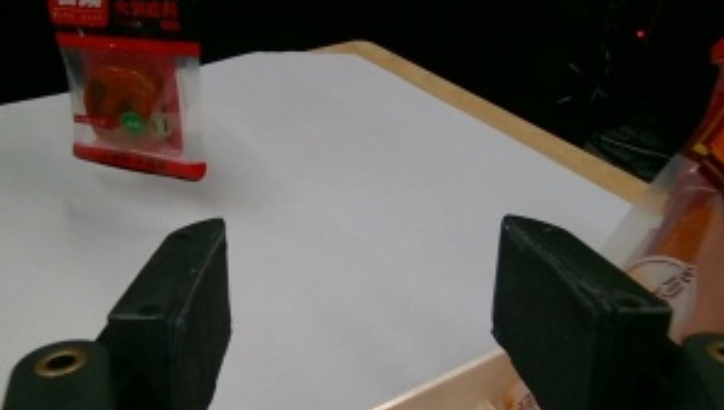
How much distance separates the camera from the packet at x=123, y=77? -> roughly 352 millimeters
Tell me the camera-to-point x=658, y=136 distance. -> roughly 1941 millimeters
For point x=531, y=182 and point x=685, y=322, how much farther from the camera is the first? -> roughly 290 millimeters
